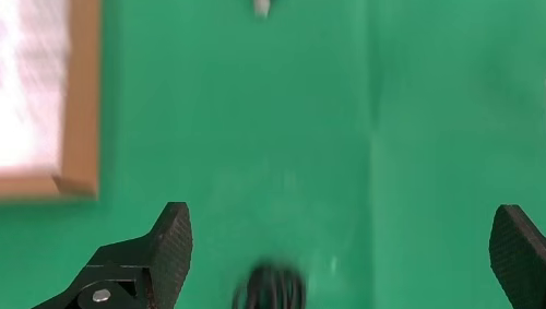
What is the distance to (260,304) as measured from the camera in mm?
326

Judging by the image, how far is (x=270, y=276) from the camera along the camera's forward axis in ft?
1.088

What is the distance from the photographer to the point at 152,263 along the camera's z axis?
0.122m

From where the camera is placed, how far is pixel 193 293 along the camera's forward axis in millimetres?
343

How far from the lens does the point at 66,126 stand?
13.76 inches

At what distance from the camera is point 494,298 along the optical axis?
0.312 m
